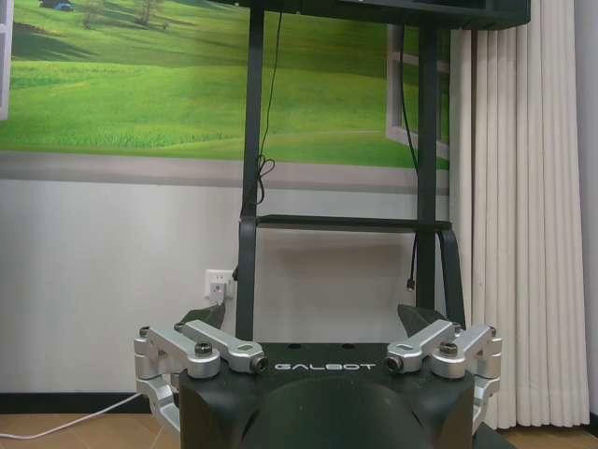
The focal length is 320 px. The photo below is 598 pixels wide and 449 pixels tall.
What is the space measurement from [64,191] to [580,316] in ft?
4.583

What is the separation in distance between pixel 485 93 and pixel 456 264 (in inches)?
18.71

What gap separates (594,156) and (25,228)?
1519 mm

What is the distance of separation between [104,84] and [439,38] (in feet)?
3.129

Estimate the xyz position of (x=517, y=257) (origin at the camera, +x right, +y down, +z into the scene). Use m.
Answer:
(0.576, 0.090, 0.825)

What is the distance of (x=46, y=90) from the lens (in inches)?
33.52

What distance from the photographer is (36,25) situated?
2.809 ft

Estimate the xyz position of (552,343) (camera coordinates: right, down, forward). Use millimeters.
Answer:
(664, 312, 815)

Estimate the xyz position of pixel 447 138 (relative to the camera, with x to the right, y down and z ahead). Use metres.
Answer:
(0.437, -0.243, 0.919)

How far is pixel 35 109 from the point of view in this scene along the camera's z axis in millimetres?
848

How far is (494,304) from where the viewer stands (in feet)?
2.663

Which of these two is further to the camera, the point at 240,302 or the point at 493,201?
the point at 493,201

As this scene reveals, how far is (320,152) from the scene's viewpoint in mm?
900

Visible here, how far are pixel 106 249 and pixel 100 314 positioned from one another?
0.174m

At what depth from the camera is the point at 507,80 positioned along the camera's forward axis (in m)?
0.850

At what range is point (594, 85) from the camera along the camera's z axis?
0.850 meters

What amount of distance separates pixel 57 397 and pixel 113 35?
38.45 inches

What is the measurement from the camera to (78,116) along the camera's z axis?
2.806 feet

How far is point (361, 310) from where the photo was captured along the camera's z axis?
89.2cm
